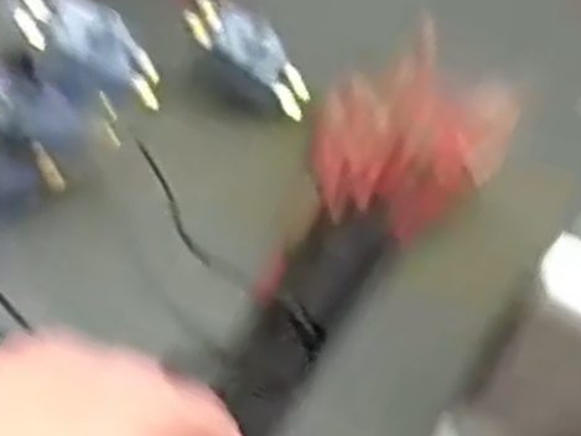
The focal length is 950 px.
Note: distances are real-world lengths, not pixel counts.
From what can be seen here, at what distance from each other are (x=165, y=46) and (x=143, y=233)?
0.125 metres

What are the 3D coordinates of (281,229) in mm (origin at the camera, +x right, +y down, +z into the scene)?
(-4, 5, 423)

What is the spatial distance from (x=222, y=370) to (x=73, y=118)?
13.8 cm

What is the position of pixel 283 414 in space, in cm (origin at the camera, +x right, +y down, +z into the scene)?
(-0.3, 7.9, 38.0)

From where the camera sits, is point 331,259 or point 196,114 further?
point 196,114

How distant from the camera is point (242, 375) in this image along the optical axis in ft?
1.180

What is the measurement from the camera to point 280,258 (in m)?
0.417

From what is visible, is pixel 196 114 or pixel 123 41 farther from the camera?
pixel 196 114

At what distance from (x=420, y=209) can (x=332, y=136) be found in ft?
0.187

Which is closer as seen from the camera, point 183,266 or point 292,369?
point 292,369

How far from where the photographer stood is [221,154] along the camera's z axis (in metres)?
0.464

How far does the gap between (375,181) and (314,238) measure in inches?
1.64

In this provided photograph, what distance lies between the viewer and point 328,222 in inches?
16.62

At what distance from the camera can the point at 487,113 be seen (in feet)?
1.496

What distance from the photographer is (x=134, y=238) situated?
417mm

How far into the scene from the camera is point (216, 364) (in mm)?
361

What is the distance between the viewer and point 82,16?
0.396m

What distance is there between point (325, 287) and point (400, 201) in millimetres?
56

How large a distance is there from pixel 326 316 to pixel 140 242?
89 millimetres

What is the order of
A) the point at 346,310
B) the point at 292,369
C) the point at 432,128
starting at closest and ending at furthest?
1. the point at 292,369
2. the point at 346,310
3. the point at 432,128

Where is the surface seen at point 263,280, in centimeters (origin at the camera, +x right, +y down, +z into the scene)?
(-1.2, 2.7, 41.3)

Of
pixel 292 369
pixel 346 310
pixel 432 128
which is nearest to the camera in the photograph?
pixel 292 369

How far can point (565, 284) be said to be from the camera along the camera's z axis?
26.3cm
